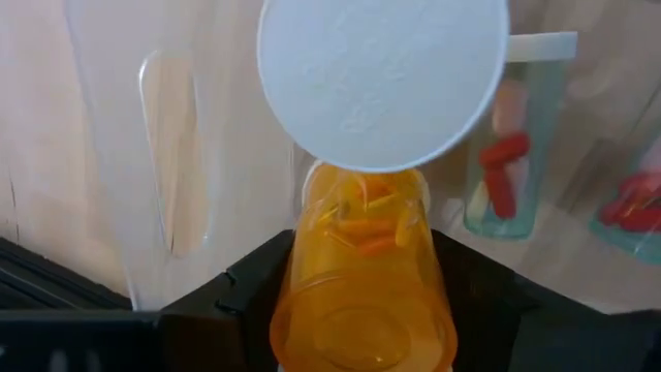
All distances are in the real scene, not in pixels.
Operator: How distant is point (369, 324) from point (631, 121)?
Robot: 4.5in
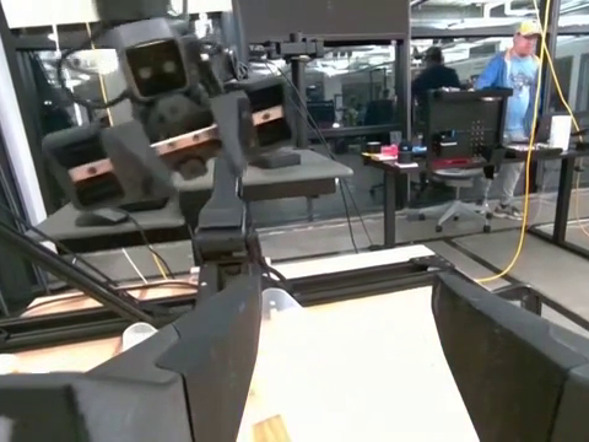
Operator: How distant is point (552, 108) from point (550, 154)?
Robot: 28.0in
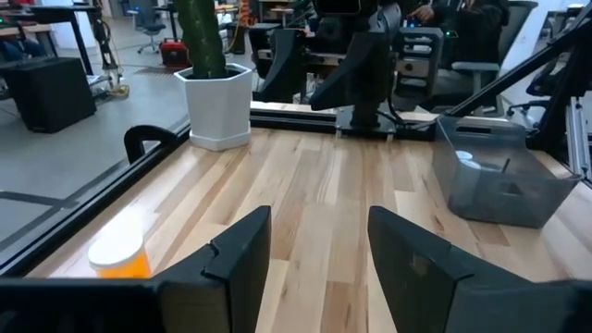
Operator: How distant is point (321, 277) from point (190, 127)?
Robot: 17.4in
